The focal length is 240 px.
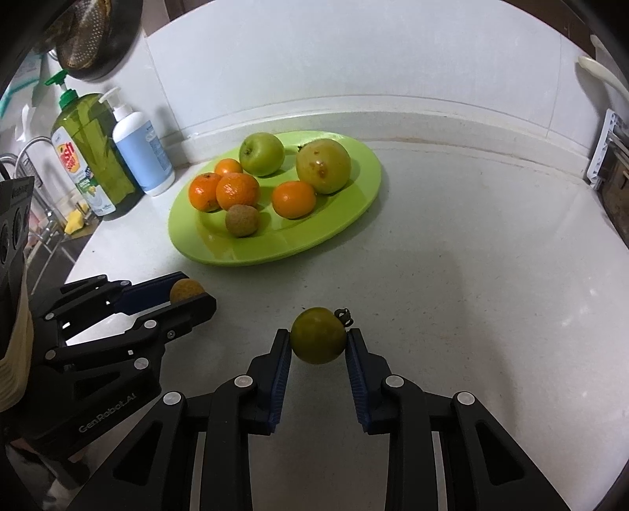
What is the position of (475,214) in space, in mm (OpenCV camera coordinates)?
(145, -52, 185)

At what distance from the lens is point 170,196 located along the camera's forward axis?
28.4 cm

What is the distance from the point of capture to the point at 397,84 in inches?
8.83

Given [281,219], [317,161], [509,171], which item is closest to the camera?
[317,161]

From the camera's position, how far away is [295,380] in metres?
0.129

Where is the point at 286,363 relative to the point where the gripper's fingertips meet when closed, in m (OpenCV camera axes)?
(-0.015, 0.004, -0.029)

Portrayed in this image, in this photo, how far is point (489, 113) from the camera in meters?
0.217

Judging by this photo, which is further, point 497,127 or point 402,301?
point 497,127

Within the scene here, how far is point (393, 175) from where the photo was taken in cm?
23.1

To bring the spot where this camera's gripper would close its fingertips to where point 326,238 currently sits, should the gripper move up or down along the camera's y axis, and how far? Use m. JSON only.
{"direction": "up", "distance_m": 0.059}

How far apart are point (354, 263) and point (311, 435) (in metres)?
0.117

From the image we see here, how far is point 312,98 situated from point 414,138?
145 millimetres

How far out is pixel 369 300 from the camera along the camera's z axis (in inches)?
6.04

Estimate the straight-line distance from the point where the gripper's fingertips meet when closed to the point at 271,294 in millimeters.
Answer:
54

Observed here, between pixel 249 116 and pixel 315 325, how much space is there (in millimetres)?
313

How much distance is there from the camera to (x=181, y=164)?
0.335 meters

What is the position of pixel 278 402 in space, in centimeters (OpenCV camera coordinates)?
(-1.4, 4.6, 7.5)

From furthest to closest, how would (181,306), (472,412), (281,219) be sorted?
(281,219)
(181,306)
(472,412)

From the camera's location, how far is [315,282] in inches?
6.59

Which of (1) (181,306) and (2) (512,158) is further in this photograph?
(2) (512,158)

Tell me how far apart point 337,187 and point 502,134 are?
10.69 inches

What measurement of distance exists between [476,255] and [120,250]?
388mm

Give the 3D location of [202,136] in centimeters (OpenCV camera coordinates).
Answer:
(-17.5, -20.2, 29.5)

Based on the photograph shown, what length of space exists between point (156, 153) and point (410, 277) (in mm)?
351

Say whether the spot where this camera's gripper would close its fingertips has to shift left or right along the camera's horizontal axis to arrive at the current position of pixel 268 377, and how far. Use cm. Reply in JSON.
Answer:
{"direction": "left", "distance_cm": 1.9}

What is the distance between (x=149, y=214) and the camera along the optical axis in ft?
0.882

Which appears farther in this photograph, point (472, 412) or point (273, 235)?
point (273, 235)
